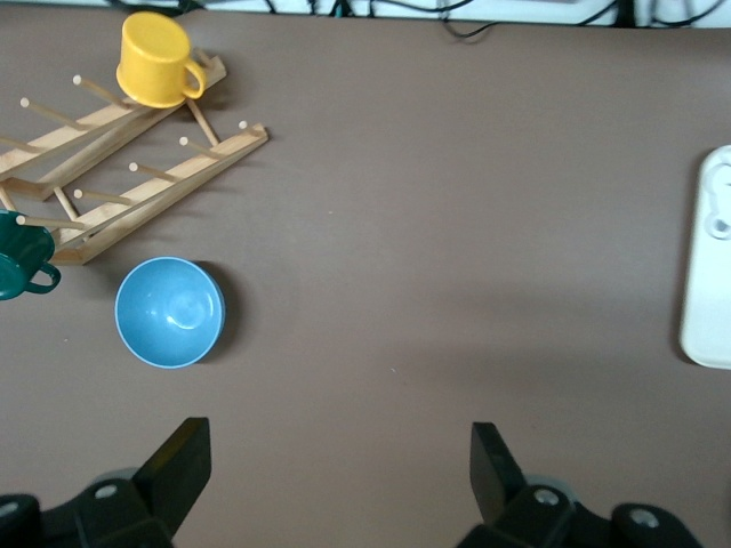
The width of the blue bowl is 13.3 cm.
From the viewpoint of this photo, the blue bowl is 56.4 cm away.
